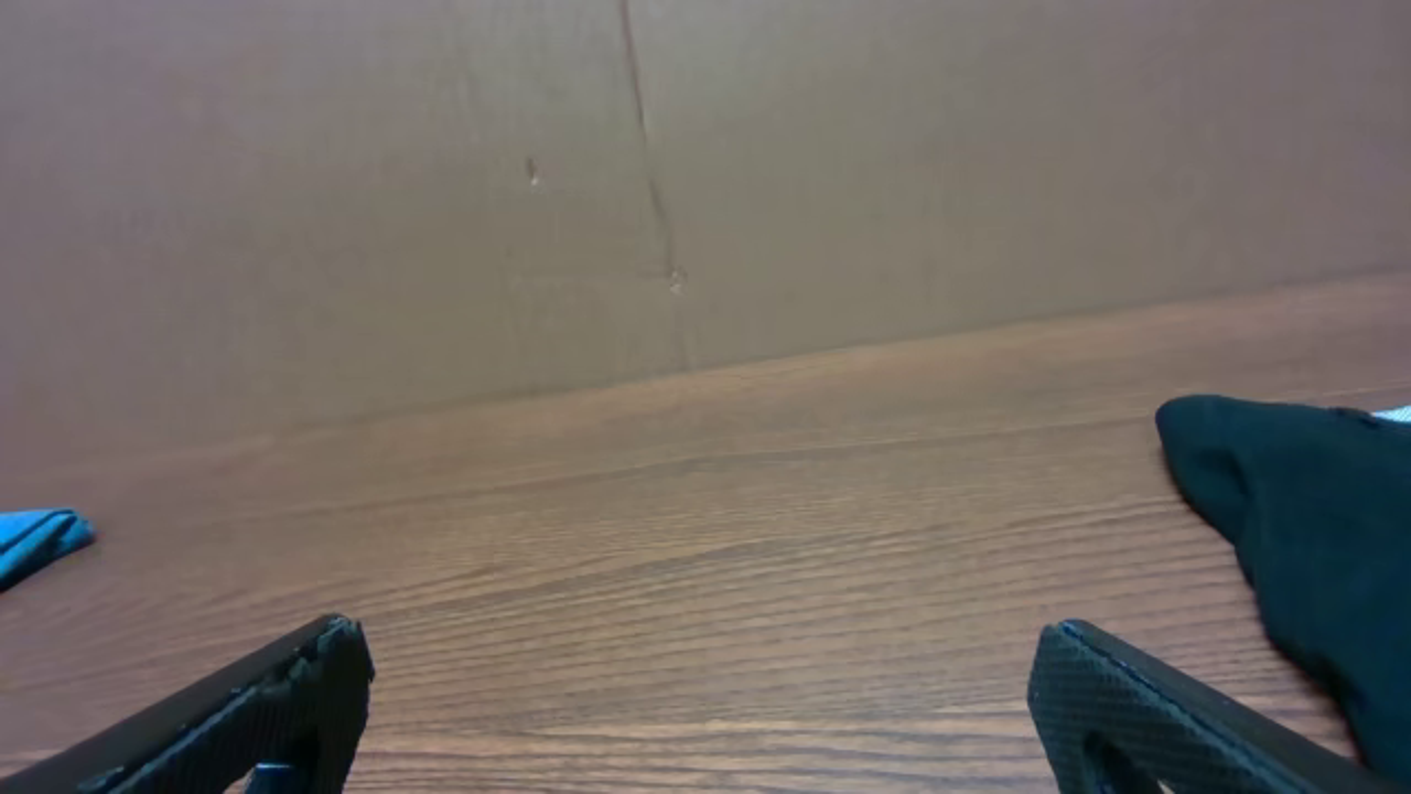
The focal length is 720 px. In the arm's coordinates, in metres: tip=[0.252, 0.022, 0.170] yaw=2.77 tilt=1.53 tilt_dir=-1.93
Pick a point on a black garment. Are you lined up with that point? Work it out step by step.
Black garment: pixel (1290, 473)
Going straight down, the gripper lands: below the image
Error right in the image: about 0.244 m
Error up in the image: about 0.208 m
Image right, in the arm's axes = (cos(yaw), sin(yaw)) = (cos(2.77), sin(2.77)) = (-0.932, 0.363)
Image up, in the arm's axes = (-sin(yaw), cos(yaw)) = (-0.363, -0.932)
Move = error right * image right + error up * image up = 0.244 * (-0.932, 0.363) + 0.208 * (-0.363, -0.932) = (-0.303, -0.105) m
Goal = tip + move = (0.252, 0.022) + (-0.303, -0.105) = (-0.051, -0.083) m
Distance to move = sqrt((-0.303)^2 + (-0.105)^2) = 0.321 m
Lined up (within 0.02 m)? 0.321 >= 0.02, so no
